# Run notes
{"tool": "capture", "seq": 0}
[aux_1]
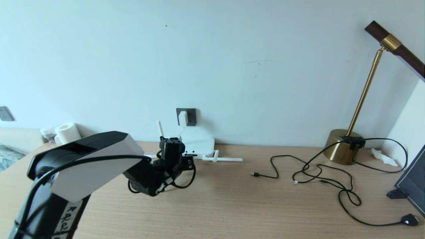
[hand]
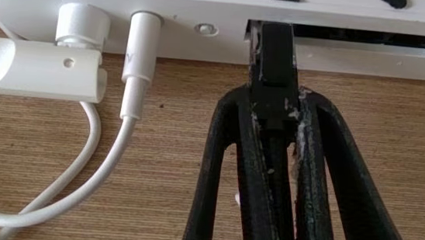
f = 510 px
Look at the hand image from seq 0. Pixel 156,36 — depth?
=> roughly 14 centimetres
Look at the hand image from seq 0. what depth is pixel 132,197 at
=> roughly 14 centimetres
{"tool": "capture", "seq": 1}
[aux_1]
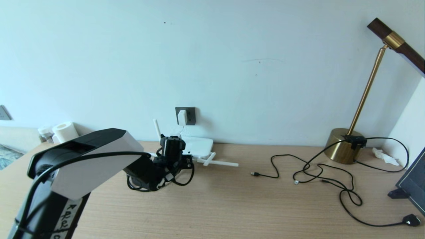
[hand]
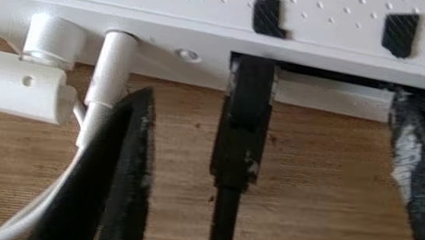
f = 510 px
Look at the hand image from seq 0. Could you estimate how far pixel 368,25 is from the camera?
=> roughly 13 centimetres
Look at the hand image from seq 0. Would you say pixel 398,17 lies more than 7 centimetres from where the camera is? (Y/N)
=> Y
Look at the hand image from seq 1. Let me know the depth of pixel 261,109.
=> roughly 11 centimetres
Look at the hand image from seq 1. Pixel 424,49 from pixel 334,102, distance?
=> roughly 3 centimetres
